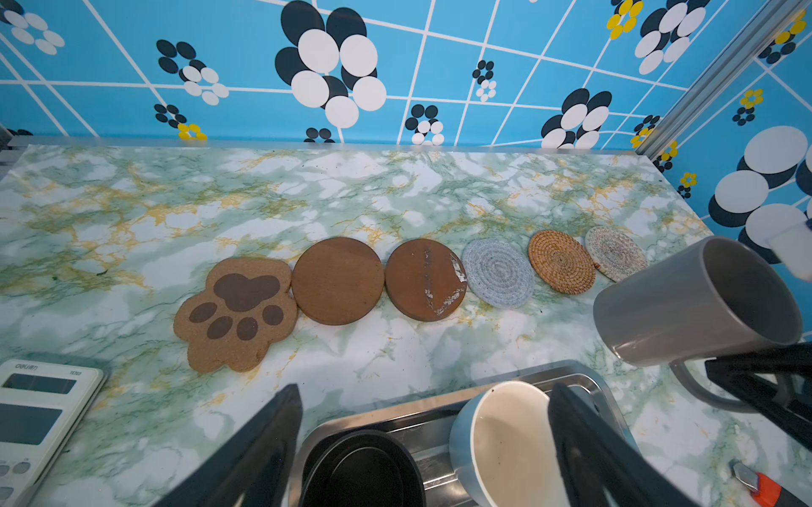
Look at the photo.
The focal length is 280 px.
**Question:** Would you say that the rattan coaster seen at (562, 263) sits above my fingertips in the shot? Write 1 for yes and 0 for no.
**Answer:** 1

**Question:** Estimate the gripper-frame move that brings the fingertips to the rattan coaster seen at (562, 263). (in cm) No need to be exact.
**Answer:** 22 right, 14 down, 31 forward

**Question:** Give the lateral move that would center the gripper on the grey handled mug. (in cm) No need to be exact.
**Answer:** 20 right

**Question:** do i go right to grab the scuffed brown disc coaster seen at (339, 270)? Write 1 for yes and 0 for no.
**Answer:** 0

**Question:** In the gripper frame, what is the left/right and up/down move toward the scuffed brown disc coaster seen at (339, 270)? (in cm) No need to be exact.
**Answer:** 10 left, 11 down

